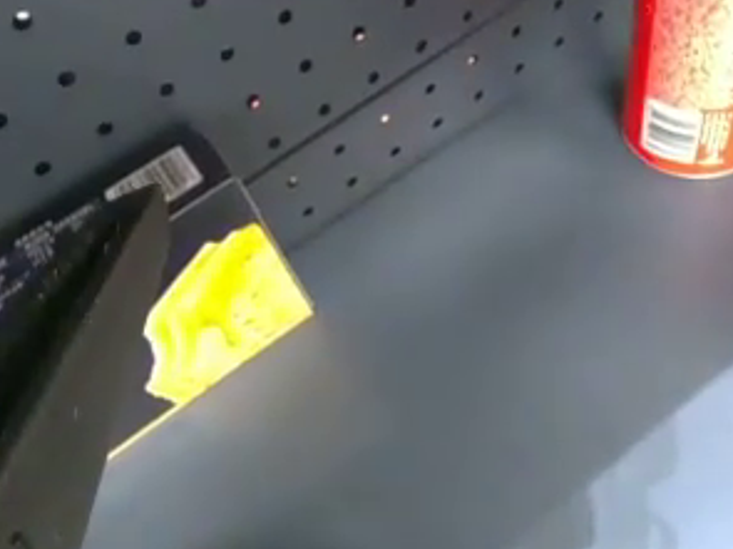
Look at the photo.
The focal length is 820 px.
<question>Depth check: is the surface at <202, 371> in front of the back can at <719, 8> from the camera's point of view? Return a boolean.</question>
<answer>false</answer>
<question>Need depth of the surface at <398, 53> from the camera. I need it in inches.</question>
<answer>The depth is 13.2 inches.</answer>
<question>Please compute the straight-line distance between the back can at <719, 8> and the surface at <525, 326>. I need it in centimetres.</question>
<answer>Just about 14.2 centimetres.</answer>
